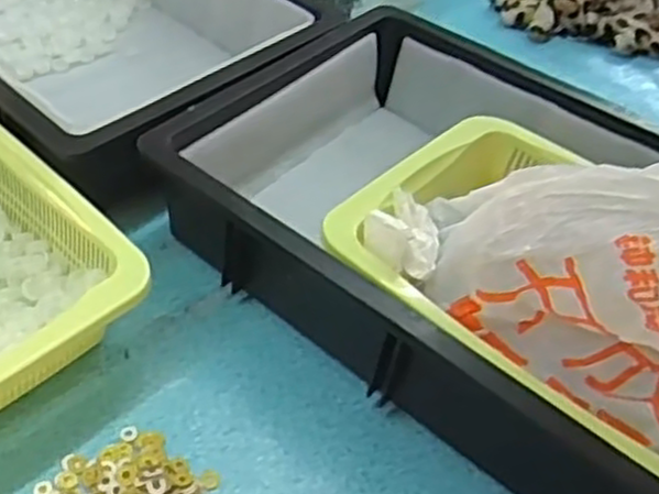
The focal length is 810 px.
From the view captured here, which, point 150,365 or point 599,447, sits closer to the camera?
point 599,447

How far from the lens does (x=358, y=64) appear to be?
2.399 feet

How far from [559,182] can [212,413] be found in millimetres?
248

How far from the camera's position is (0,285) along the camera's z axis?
0.537 metres

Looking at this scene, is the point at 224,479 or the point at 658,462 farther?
the point at 224,479

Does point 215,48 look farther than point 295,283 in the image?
Yes

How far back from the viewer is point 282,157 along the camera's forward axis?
682 millimetres

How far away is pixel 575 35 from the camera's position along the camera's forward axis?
0.940m

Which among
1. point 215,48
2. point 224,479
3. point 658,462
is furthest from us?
point 215,48

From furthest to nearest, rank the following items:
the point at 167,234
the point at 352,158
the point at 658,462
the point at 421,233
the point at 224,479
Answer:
the point at 352,158 → the point at 167,234 → the point at 421,233 → the point at 224,479 → the point at 658,462

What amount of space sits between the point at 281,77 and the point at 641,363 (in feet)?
1.093

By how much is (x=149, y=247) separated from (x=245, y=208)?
0.125 metres

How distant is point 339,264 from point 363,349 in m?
0.057

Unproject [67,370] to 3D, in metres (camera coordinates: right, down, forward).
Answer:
(-0.173, 0.082, 0.523)

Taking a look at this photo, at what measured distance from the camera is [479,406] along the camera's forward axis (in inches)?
18.85

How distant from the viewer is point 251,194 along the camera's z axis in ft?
2.169

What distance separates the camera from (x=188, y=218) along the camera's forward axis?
1.904 feet

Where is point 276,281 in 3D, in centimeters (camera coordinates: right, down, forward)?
(-3.6, 2.3, 54.7)

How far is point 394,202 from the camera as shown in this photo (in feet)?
1.829

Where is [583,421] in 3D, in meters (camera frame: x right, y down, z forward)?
(0.127, 0.088, 0.456)

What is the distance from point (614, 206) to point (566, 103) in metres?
0.254

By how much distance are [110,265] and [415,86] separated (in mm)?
362

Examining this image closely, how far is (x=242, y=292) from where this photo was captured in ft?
1.937
